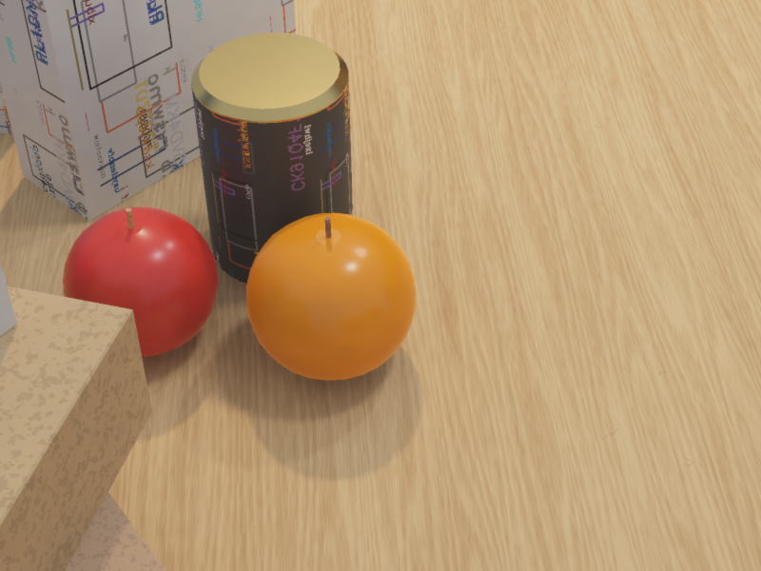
Operator: From where this photo was taken, how far away is the can located at [270, 140] (cm)? Round it. Return JSON.
Robot: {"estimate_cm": 58}
Operator: Quick sanity check: pixel [63, 49] more than 45 centimeters out from the camera? Return JSON.
Robot: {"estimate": true}
Operator: what's the gap in depth from pixel [83, 524] to pixel [203, 137]
[cm] Round it. Return JSON.
Robot: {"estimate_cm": 14}
Operator: is pixel [128, 440] nearer to camera compared to pixel [319, 146]
Return JSON.
Robot: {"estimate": true}
Operator: What's the depth to pixel [104, 34] (cm)? Round it. Return JSON.
Robot: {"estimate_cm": 64}
Operator: Does pixel [702, 96] lie beyond 130 centimeters of the camera? Return JSON.
Robot: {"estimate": false}
Operator: what's the real distance pixel [83, 524] to the can located at [270, 140]
[cm] Round it. Return JSON.
Robot: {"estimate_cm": 20}
Operator: Please determine how far apart pixel [63, 49] and pixel [128, 440] are. [cm] Round it. Return JSON.
Robot: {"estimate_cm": 23}
